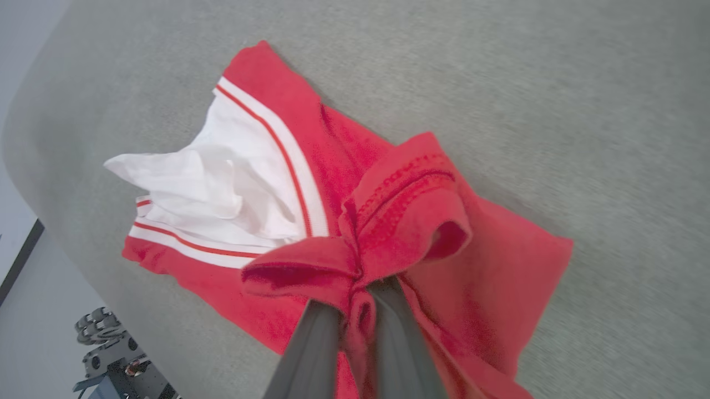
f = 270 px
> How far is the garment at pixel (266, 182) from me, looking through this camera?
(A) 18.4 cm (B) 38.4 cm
A
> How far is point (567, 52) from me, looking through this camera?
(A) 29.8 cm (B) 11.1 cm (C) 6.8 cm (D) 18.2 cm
D
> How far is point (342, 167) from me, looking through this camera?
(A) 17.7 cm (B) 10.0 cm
A
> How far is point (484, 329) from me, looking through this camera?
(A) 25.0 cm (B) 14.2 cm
B
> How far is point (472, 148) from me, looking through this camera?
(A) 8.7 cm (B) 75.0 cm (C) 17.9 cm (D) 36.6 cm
C
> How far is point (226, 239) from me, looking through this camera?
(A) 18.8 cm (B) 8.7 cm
A
